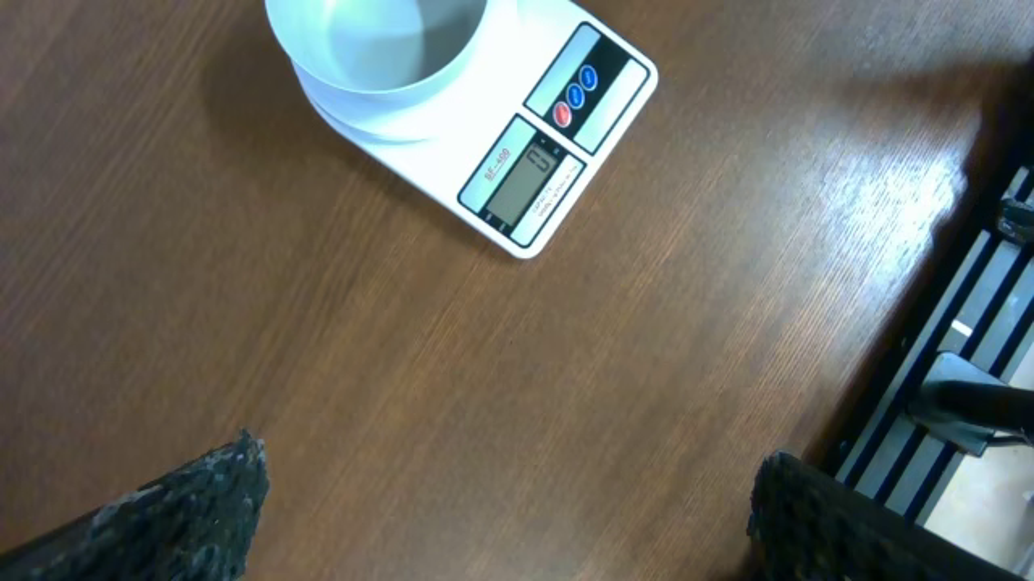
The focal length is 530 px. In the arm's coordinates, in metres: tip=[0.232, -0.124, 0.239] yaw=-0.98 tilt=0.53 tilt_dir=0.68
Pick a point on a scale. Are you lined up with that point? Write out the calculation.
Scale: at (501, 137)
Spot straight below the gripper: (537, 368)
Gap right in the image: about -0.022 m
Gap up in the image: about 0.146 m
Image right, in the arm's axes = (cos(yaw), sin(yaw)) = (cos(-0.98), sin(-0.98)) = (0.557, -0.830)
Image up, in the arm's axes = (-sin(yaw), cos(yaw)) = (0.830, 0.557)
Move = gap right * image right + gap up * image up = -0.022 * (0.557, -0.830) + 0.146 * (0.830, 0.557) = (0.109, 0.100) m
Target = tip + move = (0.232, -0.124) + (0.109, 0.100) = (0.341, -0.024) m
Length of the move = sqrt(0.109^2 + 0.100^2) = 0.148 m
Lined up (within 0.02 m)? 0.148 >= 0.02, so no
